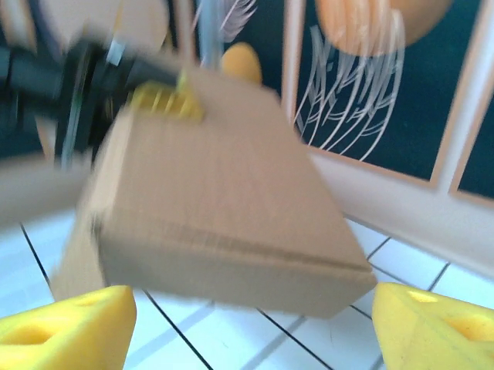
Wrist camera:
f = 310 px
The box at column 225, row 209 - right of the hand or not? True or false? False
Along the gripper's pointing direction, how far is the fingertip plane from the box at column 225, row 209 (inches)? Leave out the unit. 3.0
